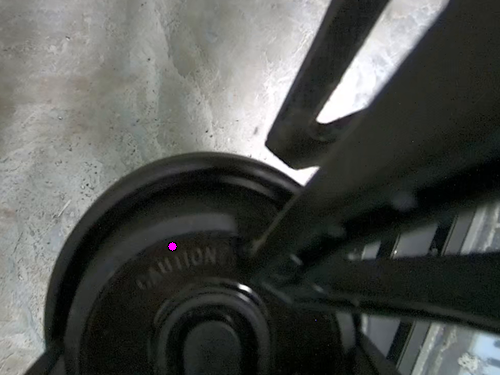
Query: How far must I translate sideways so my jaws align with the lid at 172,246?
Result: Left: 0.3 inches
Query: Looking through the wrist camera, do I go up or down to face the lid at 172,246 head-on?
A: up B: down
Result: A
